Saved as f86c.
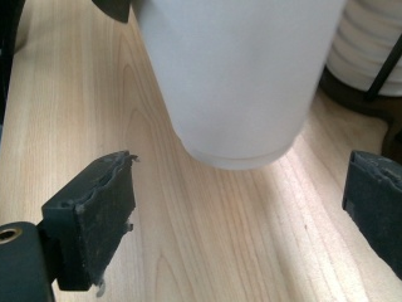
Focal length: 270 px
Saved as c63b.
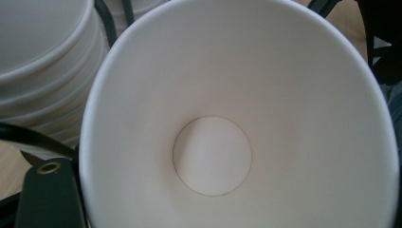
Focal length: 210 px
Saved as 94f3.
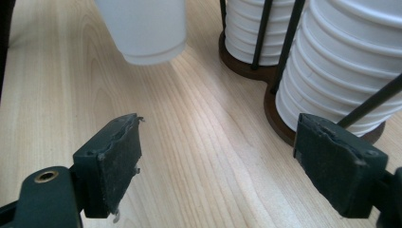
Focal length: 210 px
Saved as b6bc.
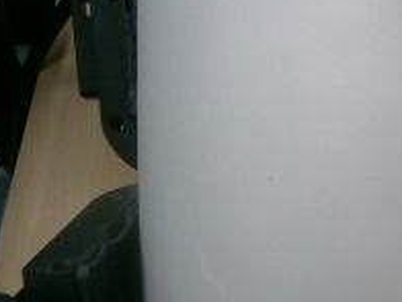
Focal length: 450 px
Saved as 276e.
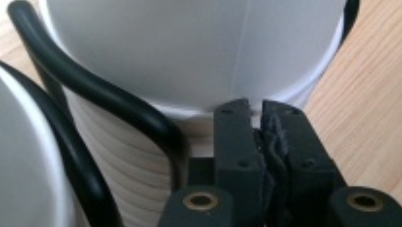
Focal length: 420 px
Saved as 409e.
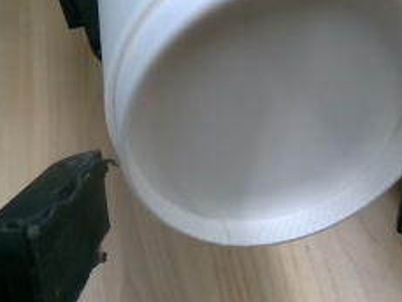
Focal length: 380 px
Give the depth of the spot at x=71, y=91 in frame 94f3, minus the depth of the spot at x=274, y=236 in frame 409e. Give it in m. 0.160
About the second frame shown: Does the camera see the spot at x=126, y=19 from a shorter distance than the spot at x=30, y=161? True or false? True
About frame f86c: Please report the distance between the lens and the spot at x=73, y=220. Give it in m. 0.064
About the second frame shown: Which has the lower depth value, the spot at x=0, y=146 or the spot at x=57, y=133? spot at x=57, y=133
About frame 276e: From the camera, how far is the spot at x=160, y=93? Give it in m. 0.098
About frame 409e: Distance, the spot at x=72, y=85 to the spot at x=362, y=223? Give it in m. 0.208
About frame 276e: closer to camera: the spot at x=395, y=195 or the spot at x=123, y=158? spot at x=123, y=158
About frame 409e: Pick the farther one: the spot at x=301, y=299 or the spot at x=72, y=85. spot at x=72, y=85
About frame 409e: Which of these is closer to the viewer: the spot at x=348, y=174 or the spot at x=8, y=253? spot at x=8, y=253
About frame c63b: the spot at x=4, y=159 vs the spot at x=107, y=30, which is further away spot at x=4, y=159
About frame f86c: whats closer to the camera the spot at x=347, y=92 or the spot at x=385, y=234 spot at x=385, y=234
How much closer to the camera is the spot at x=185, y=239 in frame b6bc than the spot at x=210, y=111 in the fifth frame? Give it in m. 0.034
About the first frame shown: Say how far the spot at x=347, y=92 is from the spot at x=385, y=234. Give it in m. 0.153
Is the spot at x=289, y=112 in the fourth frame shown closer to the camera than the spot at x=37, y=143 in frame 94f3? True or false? True
